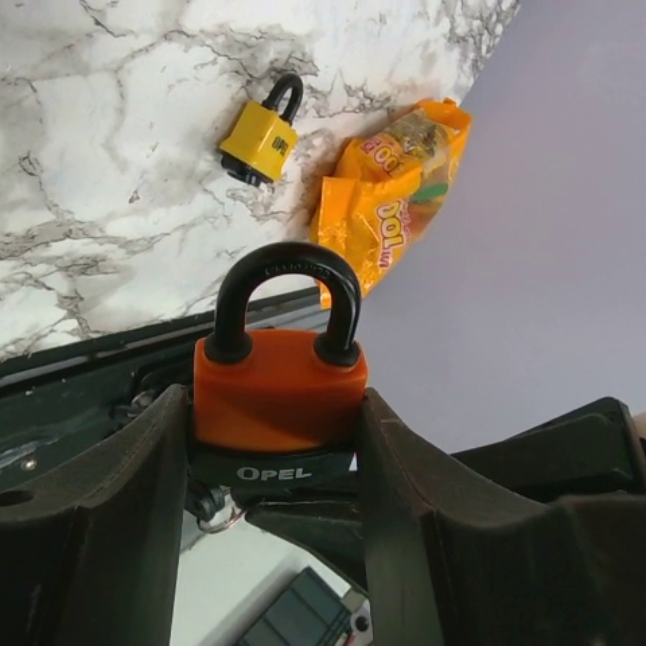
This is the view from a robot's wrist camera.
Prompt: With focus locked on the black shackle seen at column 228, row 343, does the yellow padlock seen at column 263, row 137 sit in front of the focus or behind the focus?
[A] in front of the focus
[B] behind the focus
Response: [B] behind the focus

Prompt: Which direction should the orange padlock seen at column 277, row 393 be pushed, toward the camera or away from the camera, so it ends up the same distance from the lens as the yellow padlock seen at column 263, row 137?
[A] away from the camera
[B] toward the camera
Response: [A] away from the camera

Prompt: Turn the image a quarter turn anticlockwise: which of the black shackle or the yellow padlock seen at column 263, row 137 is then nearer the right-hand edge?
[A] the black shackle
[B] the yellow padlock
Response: [A] the black shackle

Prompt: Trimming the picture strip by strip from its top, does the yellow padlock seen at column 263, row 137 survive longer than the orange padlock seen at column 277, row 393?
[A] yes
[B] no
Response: [B] no

